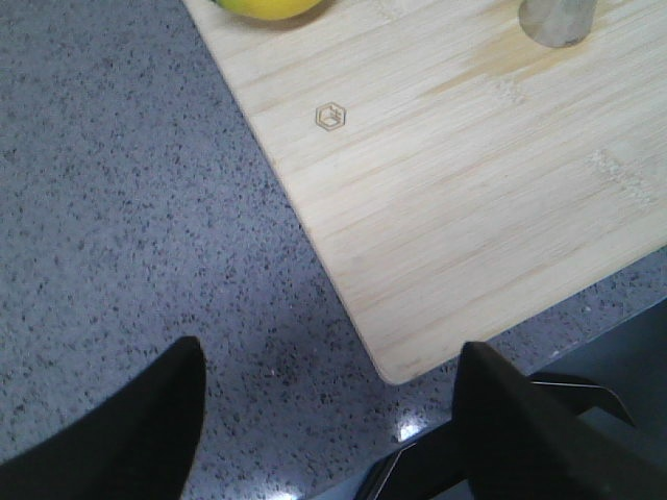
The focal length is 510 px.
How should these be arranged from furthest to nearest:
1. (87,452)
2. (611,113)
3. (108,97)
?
1. (108,97)
2. (611,113)
3. (87,452)

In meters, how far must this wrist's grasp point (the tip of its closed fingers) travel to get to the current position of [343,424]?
0.136

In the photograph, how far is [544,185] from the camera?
26.0 cm

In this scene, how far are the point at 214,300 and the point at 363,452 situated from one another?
10.2cm

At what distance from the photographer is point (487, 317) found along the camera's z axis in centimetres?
23.9

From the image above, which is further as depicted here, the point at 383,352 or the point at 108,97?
the point at 108,97

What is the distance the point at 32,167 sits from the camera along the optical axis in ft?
0.926

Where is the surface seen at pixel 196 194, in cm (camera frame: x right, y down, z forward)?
(-7.4, -1.9, 27.8)

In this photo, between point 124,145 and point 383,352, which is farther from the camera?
point 124,145

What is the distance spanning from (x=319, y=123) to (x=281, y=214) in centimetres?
5.2

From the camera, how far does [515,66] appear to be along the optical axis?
0.284m

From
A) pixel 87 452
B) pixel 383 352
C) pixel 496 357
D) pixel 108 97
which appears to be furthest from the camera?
pixel 108 97

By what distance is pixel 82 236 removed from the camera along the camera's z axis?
0.270m

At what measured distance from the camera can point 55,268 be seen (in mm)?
264

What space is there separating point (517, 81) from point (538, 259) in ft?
0.329

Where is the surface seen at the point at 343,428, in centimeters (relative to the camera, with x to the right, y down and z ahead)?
(0.4, 9.2, 23.9)

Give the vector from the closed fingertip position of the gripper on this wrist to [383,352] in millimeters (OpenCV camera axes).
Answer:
(23, 23, 116)

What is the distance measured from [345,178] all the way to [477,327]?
9.6 cm

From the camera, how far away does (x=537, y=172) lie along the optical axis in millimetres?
263

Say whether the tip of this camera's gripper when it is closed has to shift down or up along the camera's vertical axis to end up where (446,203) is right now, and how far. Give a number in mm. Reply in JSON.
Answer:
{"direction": "up", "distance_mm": 46}

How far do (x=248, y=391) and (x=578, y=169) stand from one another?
19.8 cm

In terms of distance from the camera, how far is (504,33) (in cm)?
29.1

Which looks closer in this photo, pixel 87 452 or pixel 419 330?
pixel 87 452

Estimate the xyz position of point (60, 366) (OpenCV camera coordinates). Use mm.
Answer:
(-131, 66, 248)

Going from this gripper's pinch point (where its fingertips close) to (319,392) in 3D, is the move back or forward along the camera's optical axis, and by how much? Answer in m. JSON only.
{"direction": "forward", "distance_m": 0.128}

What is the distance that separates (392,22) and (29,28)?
0.713 feet

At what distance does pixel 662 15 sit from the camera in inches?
11.69
